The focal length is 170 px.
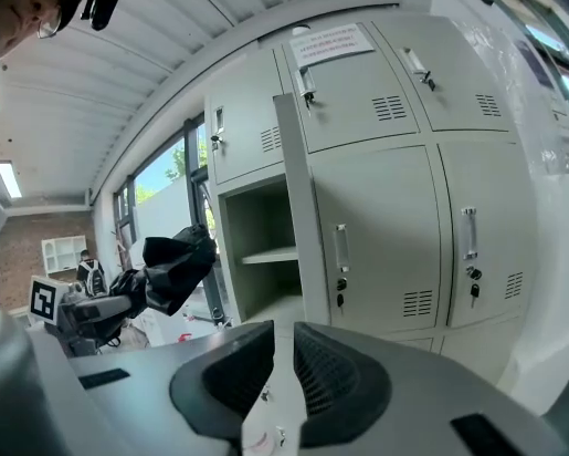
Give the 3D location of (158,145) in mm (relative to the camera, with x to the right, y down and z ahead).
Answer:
(-1701, -1156, 1847)

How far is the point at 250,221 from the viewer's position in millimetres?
637

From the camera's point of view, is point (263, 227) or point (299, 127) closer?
point (299, 127)

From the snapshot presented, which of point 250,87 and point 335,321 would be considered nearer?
point 335,321

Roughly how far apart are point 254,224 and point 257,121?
1.214 ft

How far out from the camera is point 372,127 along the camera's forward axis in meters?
0.343

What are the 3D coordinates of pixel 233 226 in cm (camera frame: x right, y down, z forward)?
(-17.1, -0.6, 54.9)

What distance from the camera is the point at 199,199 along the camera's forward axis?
5.258 feet

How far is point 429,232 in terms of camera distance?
30.9cm

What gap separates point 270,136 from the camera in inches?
17.12

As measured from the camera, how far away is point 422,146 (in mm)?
305

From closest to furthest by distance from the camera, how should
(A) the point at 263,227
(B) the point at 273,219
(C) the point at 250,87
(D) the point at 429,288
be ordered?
(D) the point at 429,288, (C) the point at 250,87, (A) the point at 263,227, (B) the point at 273,219

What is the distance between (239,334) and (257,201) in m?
0.660

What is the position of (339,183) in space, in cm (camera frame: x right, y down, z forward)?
(12.9, -10.5, 37.7)

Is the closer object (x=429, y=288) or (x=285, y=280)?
(x=429, y=288)

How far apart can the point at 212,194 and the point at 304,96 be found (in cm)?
39.1

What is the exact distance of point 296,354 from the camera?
0.310 ft

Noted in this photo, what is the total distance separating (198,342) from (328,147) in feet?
1.418

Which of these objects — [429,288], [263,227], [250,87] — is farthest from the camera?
[263,227]

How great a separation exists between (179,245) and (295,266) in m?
0.658

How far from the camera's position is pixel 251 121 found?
0.454 metres

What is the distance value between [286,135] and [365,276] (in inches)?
13.53

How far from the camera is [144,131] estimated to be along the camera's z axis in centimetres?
152.7
